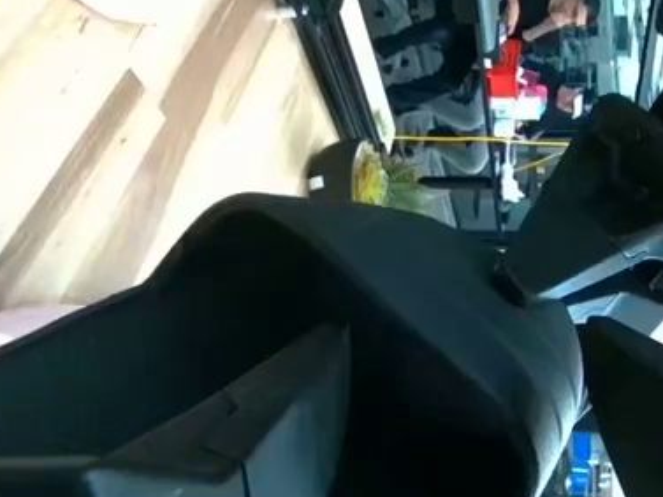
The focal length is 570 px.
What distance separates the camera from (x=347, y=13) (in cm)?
69.7

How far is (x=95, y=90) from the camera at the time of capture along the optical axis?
1.160 feet

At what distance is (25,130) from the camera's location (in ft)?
1.02

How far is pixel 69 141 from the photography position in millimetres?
338

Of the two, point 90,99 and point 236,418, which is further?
point 90,99

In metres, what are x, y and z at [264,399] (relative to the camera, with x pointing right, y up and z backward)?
(-0.008, -0.019, -0.073)

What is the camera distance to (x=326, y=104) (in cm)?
66.8

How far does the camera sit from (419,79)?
3.14 m

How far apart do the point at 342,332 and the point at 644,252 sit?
10.7cm

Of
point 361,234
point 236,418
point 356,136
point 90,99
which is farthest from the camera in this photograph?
point 356,136

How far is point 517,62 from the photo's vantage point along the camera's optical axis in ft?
8.23

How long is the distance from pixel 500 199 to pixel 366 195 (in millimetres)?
2751

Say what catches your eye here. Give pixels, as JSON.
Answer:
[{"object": "strap", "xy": [373, 304]}]

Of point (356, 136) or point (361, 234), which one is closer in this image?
point (361, 234)

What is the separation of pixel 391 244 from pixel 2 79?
0.25m

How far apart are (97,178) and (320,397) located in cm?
31.1

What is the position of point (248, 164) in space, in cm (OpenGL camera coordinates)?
(-7.0, 7.4, -51.3)

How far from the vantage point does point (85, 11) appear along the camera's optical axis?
0.34 m
